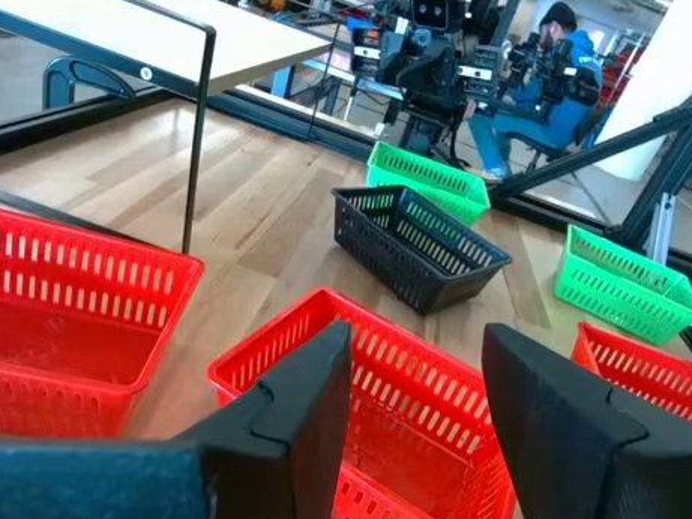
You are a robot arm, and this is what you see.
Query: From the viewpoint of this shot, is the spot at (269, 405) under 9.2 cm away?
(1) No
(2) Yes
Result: 2
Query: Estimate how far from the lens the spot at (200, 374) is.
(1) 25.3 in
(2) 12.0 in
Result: 2
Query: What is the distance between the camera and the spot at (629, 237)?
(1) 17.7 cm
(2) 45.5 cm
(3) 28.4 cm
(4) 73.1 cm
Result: 4
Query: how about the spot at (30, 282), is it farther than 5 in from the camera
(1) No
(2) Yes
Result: 2
